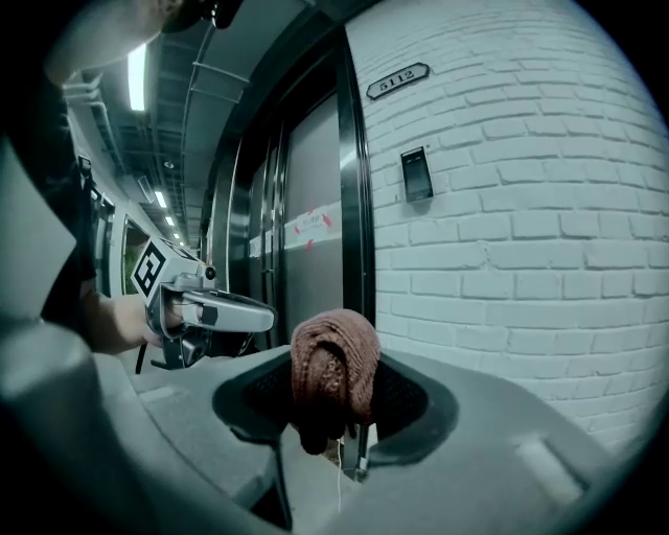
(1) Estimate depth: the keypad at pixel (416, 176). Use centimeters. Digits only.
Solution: 35.4
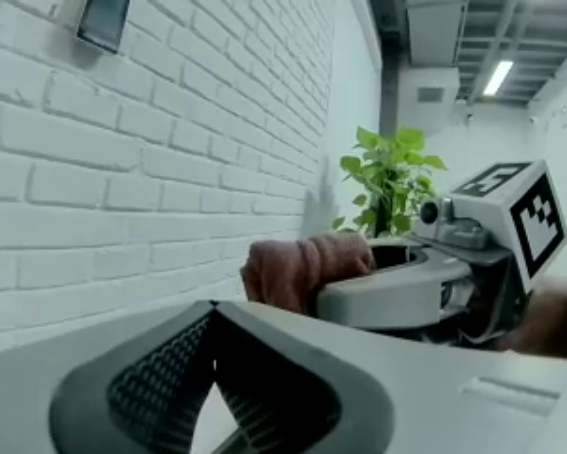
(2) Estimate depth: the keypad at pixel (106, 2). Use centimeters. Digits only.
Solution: 27.3
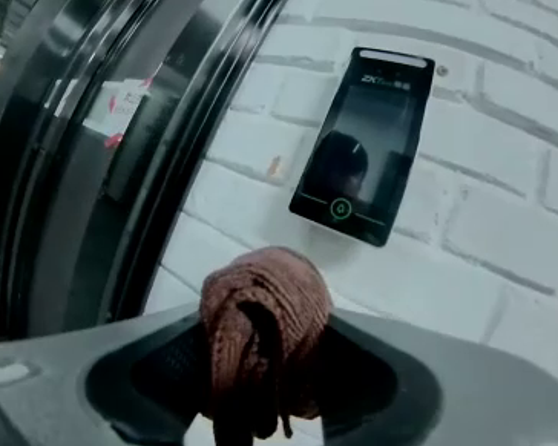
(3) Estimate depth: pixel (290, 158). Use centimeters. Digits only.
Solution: 19.9
